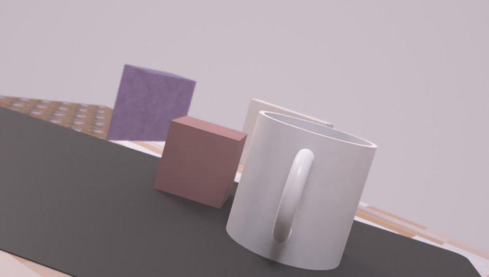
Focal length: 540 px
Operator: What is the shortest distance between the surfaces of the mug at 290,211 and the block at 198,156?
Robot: 2 cm
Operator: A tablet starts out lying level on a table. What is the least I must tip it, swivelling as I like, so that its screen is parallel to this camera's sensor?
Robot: 82°
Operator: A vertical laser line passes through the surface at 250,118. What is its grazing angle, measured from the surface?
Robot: 0°
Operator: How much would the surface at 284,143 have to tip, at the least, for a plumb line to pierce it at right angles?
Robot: 90°
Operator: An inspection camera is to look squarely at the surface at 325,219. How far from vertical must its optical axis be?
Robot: 90°
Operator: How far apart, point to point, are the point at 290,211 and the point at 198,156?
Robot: 14 cm
